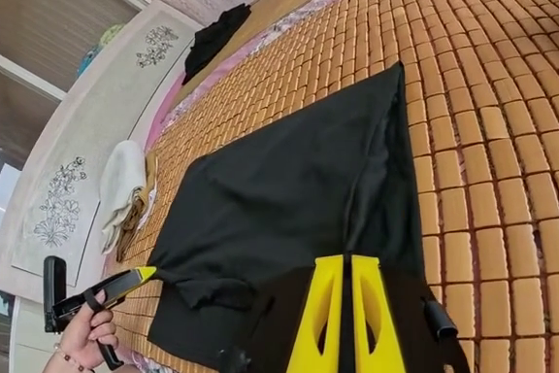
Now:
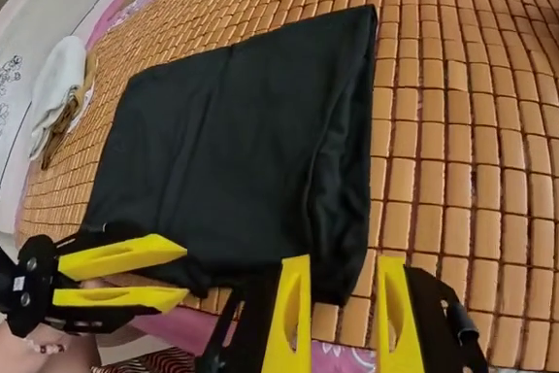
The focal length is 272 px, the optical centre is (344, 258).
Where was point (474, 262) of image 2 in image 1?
[551, 340]
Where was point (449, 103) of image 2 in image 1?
[493, 156]
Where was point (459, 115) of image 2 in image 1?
[506, 167]
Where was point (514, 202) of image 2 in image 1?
out of view
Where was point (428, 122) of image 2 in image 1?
[475, 184]
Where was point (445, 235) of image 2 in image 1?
[515, 313]
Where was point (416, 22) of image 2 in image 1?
[438, 75]
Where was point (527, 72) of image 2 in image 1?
out of view
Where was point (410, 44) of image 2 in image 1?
[437, 101]
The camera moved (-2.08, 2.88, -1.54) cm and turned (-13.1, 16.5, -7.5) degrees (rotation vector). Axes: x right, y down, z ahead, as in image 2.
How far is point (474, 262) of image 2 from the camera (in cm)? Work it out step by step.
Match in image 1: (551, 340)
Lens distortion: too large to triangulate
Estimated depth ≈ 21.6 cm
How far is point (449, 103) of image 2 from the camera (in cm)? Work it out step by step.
Match in image 1: (493, 156)
Lens distortion: too large to triangulate
Estimated depth ≈ 23.9 cm
